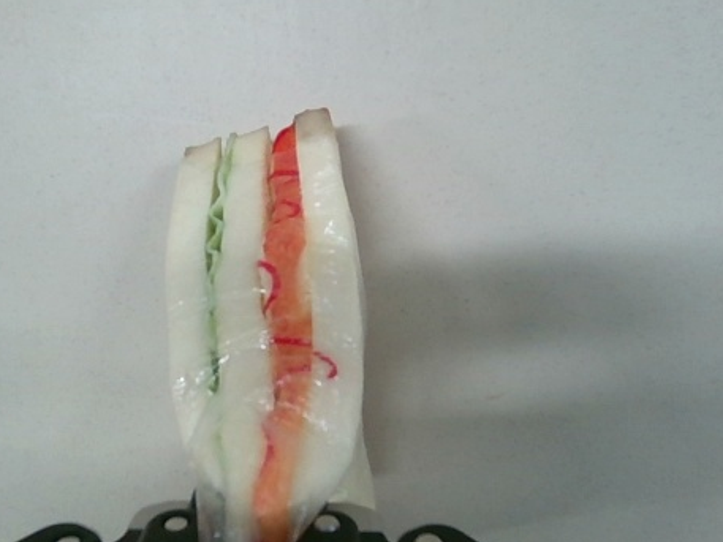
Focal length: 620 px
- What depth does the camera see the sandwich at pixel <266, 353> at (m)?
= 0.137
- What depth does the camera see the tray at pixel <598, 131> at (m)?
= 0.207
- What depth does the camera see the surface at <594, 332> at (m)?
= 0.217
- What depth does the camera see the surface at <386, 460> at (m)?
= 0.225
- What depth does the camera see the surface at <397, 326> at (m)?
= 0.217
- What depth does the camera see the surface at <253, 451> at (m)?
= 0.124
